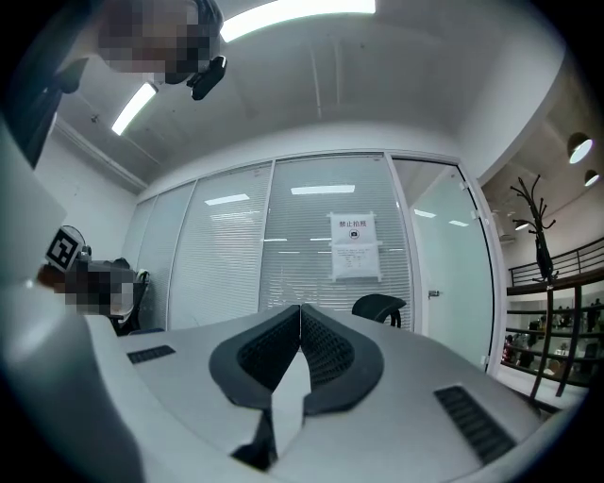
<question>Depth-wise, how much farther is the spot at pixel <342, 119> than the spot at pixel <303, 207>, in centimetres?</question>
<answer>by 23.3 cm</answer>
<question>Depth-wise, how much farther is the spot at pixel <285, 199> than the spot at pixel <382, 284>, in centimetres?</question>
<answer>by 32.1 cm</answer>
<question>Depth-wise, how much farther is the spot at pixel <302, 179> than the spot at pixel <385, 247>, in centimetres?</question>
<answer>by 29.0 cm</answer>
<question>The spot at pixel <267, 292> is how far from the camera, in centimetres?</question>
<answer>I'd say 95.4 cm.</answer>
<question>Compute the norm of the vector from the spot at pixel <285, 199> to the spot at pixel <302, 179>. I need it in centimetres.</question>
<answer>Roughly 23.4 cm in a straight line.</answer>
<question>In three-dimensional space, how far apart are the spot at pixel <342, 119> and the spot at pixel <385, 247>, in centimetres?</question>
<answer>That's roughly 149.5 cm.</answer>
